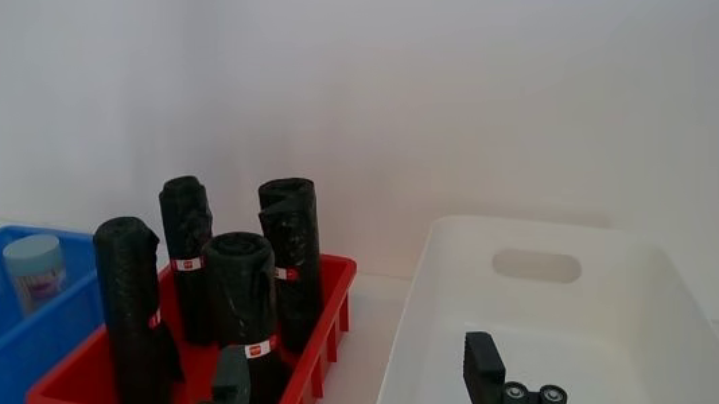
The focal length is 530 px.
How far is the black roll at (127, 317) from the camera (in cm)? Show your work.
True size ≈ 3.8 cm
Endpoints: (105, 321), (159, 312)
Apparent size = sqrt((159 - 105)^2 + (321 - 312)^2) = 55 px
Distance = focal length * true size / apparent size = 530 * 3.8 / 55 = 36.6 cm
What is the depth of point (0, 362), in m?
0.403
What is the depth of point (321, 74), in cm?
55.3
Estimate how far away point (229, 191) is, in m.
0.638
